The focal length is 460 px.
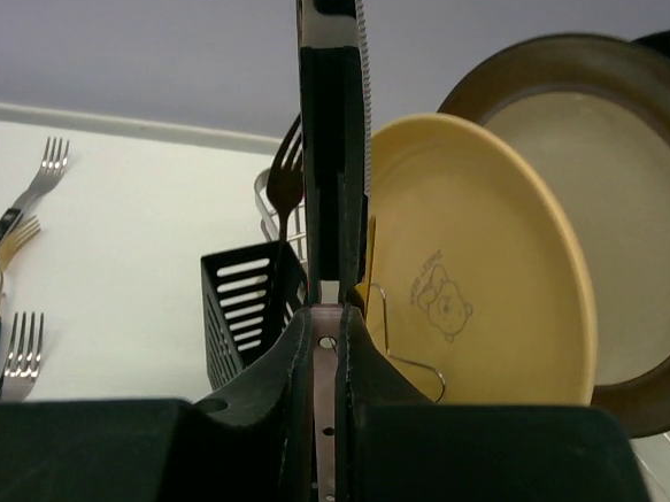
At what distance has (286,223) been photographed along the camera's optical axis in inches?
9.66

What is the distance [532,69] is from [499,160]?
0.09 meters

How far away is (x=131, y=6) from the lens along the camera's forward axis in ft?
1.55

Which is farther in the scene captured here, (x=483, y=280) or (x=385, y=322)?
(x=385, y=322)

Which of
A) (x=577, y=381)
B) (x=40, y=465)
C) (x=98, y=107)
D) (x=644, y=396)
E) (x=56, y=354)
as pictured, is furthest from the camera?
(x=98, y=107)

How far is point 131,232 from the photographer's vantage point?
0.44 m

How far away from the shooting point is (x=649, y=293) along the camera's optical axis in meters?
0.22

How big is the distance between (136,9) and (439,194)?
41.2 cm

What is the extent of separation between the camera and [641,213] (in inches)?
8.64

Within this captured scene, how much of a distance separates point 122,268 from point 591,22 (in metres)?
0.51

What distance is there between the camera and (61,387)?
1.088ft

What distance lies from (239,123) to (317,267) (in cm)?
49.2

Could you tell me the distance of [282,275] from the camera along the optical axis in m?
0.25

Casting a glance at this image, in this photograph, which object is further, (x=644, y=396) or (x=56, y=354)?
(x=56, y=354)

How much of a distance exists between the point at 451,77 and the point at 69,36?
42.1 cm

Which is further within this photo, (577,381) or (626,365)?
(626,365)

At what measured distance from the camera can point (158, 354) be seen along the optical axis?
1.170 feet

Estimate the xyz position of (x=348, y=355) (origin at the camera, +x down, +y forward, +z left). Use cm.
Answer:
(2.3, 10.0, -0.3)

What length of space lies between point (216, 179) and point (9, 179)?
0.671 ft

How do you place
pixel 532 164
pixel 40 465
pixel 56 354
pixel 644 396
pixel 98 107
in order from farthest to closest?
1. pixel 98 107
2. pixel 56 354
3. pixel 532 164
4. pixel 644 396
5. pixel 40 465

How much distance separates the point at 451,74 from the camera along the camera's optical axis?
500 millimetres

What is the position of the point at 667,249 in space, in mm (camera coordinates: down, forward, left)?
(-1, 211, -159)

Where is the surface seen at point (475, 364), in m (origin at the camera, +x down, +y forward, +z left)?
(0.060, 0.234, -0.073)
